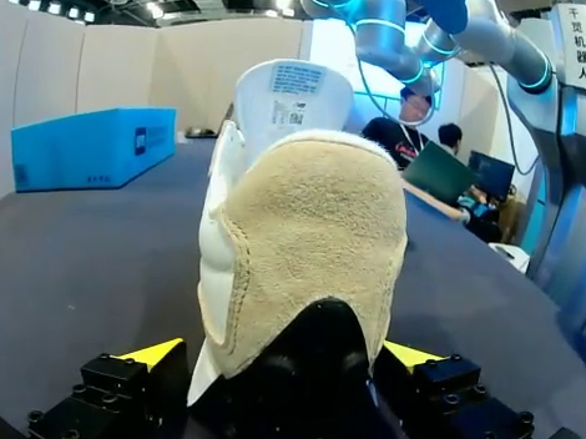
1. Camera distance of the spot at (313, 25) in metres? Number only.
1.79
2. What's the depth to the spot at (347, 297) in metres? Number only.
0.07
3. Estimate the camera's range to the spot at (247, 34). (in metres) Number only.
2.03
4. is the spot at (231, 379) closer than 0.046 m to the camera
True or false?
False.
5. Find the real distance, not the image one, between the spot at (319, 20) and the spot at (247, 34). (in metres) Number only.
0.71
